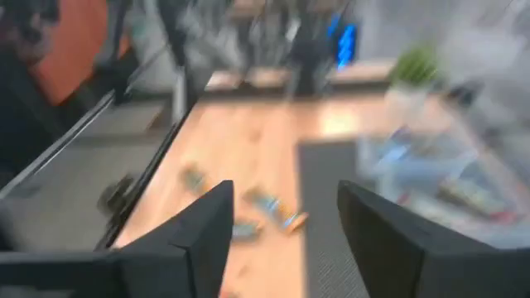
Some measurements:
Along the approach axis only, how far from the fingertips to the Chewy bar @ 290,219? ~0.283 m.
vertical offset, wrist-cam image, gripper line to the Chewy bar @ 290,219 0.217 m down.
